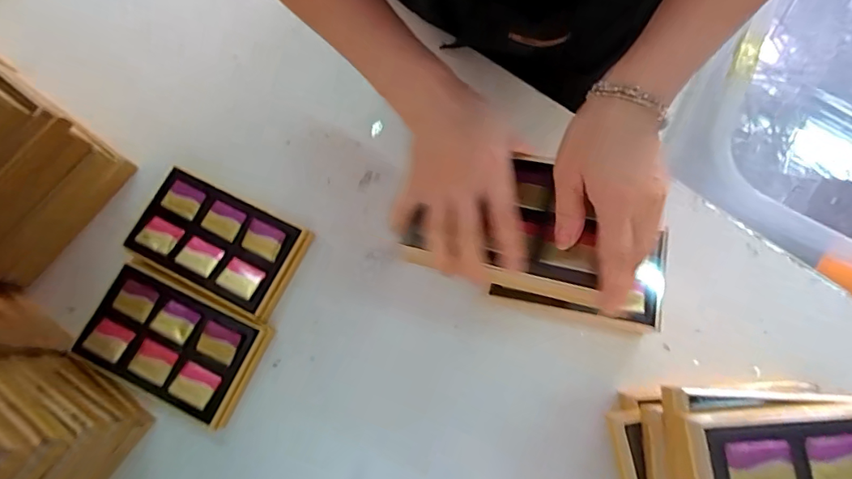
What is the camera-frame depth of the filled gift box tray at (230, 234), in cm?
47.6
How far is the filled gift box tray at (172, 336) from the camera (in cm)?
45.7
